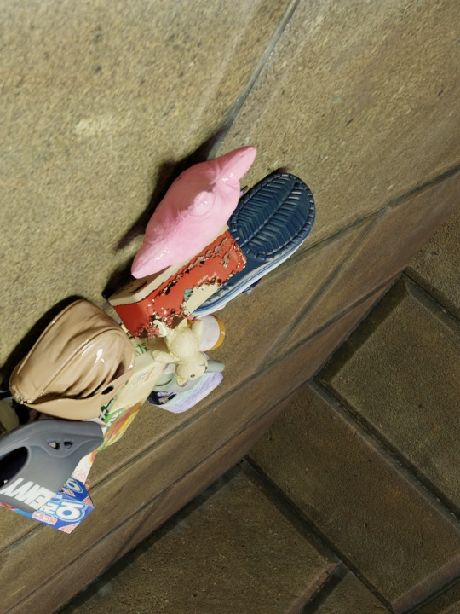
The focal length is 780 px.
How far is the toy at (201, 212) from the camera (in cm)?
89.4
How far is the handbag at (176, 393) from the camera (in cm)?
148.3
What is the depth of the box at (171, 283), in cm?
97.9
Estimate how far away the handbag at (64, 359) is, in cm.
97.0
